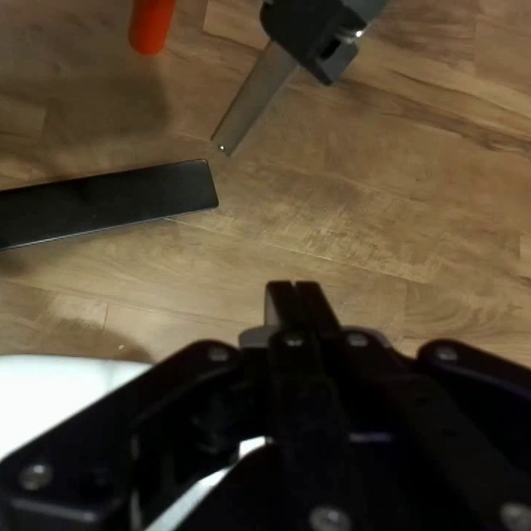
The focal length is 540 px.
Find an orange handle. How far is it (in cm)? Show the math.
Position in the image: (150, 25)
Opposite edges: (130, 21), (169, 30)
Size in the image = √((169 - 130)² + (30 - 21)²) = 40 px
Real size ≈ 6.2 cm
Distance from the camera = focal length × real size / size in the image = 540 × 6.2 / 40 = 83.7 cm
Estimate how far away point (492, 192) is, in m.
1.006
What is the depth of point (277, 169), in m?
0.910
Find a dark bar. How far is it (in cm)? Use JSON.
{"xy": [49, 206], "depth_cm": 78.4}
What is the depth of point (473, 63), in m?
1.056
